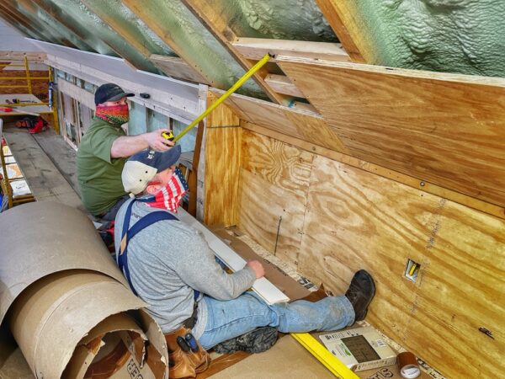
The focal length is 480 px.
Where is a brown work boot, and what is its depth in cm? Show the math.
Position in the image: (361, 293)
Opposite edges: (358, 320), (363, 269)
Span in pixels = √((363 - 358)² + (320 - 269)²) = 51 px
Physical span ≈ 23.9 cm
Distance from the camera = focal length × physical span / span in pixels = 480 × 23.9 / 51 = 224.9 cm
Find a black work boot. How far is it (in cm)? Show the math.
Position in the image: (249, 341)
Opposite edges: (214, 350), (277, 334)
Span in pixels = √((277 - 214)² + (350 - 334)²) = 65 px
Physical span ≈ 29.2 cm
Distance from the camera = focal length × physical span / span in pixels = 480 × 29.2 / 65 = 215.6 cm
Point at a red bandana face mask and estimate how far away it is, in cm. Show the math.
Position in the image: (170, 193)
Opposite edges: (158, 207), (183, 177)
Span in pixels = √((183 - 158)² + (207 - 177)²) = 39 px
Physical span ≈ 16.8 cm
Distance from the camera = focal length × physical span / span in pixels = 480 × 16.8 / 39 = 206.8 cm
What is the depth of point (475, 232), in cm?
184.1
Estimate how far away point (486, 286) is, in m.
1.83
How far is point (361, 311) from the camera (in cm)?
230.8
